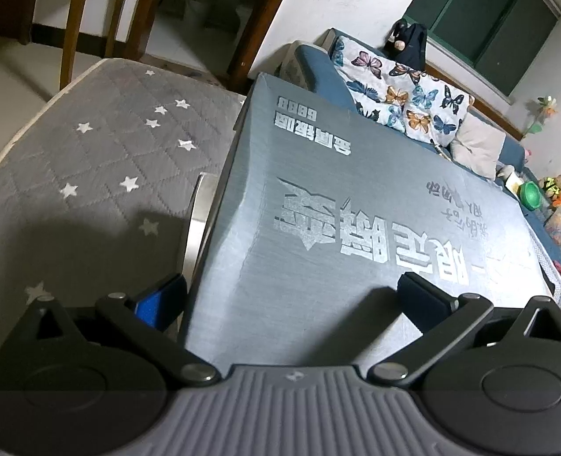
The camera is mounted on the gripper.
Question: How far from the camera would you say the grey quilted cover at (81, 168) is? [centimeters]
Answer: Roughly 34.1 centimeters

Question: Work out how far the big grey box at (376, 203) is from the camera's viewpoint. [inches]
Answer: Roughly 6.8 inches

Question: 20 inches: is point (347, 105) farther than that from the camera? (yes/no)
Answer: Yes

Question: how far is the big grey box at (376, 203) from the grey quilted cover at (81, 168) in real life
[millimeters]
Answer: Roughly 342 millimeters

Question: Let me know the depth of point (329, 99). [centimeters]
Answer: Roughly 128.8 centimeters

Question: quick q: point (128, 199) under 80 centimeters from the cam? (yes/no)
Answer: Yes

